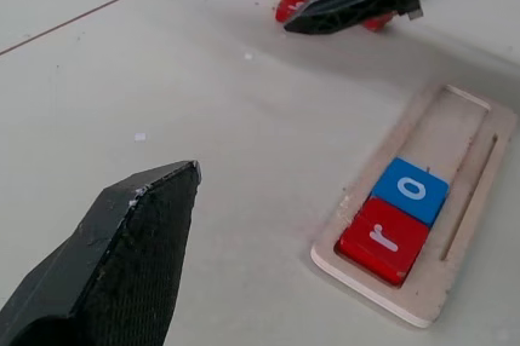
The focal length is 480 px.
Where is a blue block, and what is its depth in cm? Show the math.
Location: (406, 185)
Edges: (382, 175), (441, 206)
Size in pixels = √((441 − 382)² + (206 − 175)²) = 67 px
Real size ≈ 3.1 cm
Distance = focal length × real size / size in pixels = 480 × 3.1 / 67 = 22.2 cm
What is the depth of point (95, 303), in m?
0.061
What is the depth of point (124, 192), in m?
0.074
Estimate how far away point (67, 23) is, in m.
0.272
